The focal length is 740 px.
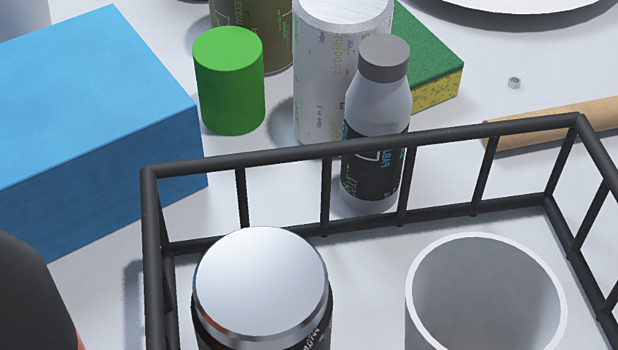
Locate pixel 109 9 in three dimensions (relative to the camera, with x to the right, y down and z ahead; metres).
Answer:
(-0.144, -0.119, 0.530)

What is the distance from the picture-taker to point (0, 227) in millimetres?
439

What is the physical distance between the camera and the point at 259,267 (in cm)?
36.1

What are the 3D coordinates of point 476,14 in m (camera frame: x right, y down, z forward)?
(0.151, -0.144, 0.664)

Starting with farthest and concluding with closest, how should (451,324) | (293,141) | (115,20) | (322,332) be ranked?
1. (293,141)
2. (115,20)
3. (451,324)
4. (322,332)

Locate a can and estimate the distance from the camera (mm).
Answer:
(329, 60), 475 mm

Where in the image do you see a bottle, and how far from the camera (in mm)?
(375, 116), 443 mm

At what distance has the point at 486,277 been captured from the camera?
1.265ft

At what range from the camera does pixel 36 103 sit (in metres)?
0.47

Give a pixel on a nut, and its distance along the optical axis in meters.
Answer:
(514, 80), 0.603 meters

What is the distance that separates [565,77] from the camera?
0.61 metres

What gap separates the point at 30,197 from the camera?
0.44 metres

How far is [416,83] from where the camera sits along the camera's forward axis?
55.3 cm

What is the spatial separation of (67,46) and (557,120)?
0.33 m

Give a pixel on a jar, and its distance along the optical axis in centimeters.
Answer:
(261, 293), 35.2 centimeters

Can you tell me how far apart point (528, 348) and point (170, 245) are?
0.23 meters

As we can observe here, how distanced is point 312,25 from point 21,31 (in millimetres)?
239

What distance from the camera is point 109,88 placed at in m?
0.48

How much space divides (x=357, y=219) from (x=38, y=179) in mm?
204

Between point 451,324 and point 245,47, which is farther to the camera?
point 245,47

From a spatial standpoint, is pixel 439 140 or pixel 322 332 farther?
pixel 439 140
